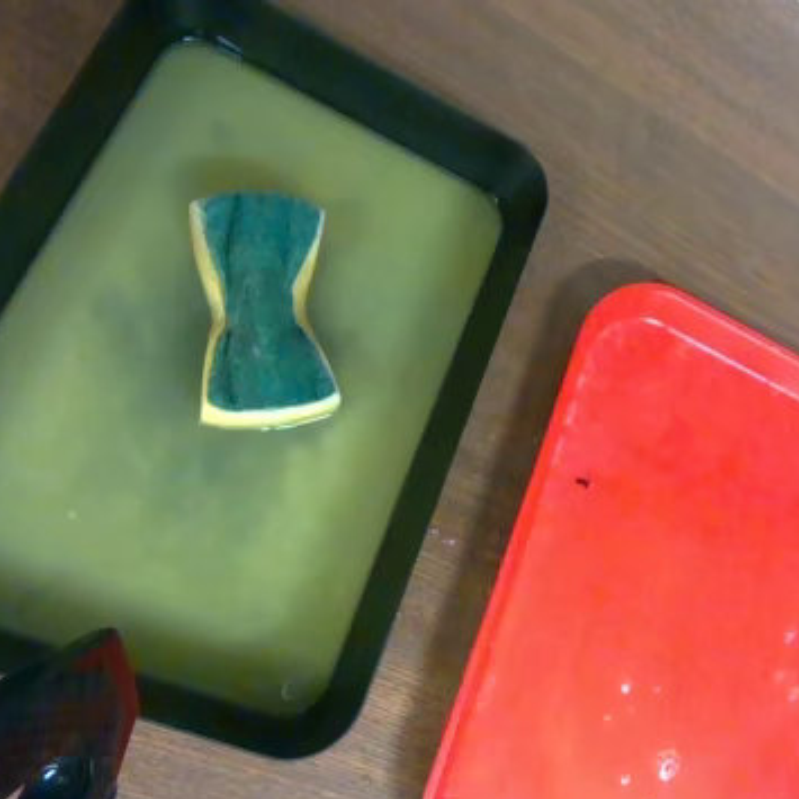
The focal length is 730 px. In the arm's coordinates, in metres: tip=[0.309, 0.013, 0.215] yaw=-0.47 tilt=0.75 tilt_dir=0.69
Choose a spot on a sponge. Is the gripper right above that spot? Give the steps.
Sponge: at (266, 385)
Spot straight below the gripper: (302, 599)
Gap right in the picture ≈ -0.022 m
Gap up in the picture ≈ 0.081 m
Picture right, in the arm's axes = (cos(yaw), sin(yaw)) = (cos(-0.47), sin(-0.47)) = (0.892, -0.453)
Picture up, in the arm's axes = (-sin(yaw), cos(yaw)) = (0.453, 0.892)
Move = gap right × picture right + gap up × picture up = -0.022 × (0.892, -0.453) + 0.081 × (0.453, 0.892) = (0.017, 0.082) m
New position = tip + move = (0.309, 0.013) + (0.017, 0.082) = (0.326, 0.095) m
Distance to move = √(0.017² + 0.082²) = 0.084 m
Lined up (within 0.02 m)? 0.084 ≥ 0.02, so no
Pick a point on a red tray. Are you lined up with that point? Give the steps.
Red tray: at (752, 514)
Spot straight below the gripper: (302, 599)
Gap right in the picture ≈ 0.231 m
Gap up in the picture ≈ 0.044 m
Picture right, in the arm's axes = (cos(yaw), sin(yaw)) = (cos(-0.47), sin(-0.47)) = (0.892, -0.453)
Picture up, in the arm's axes = (-sin(yaw), cos(yaw)) = (0.453, 0.892)
Move = gap right × picture right + gap up × picture up = 0.231 × (0.892, -0.453) + 0.044 × (0.453, 0.892) = (0.226, -0.065) m
New position = tip + move = (0.309, 0.013) + (0.226, -0.065) = (0.535, -0.052) m
Distance to move = √(0.226² + (-0.065)²) = 0.235 m
Lined up (within 0.02 m)? 0.235 ≥ 0.02, so no
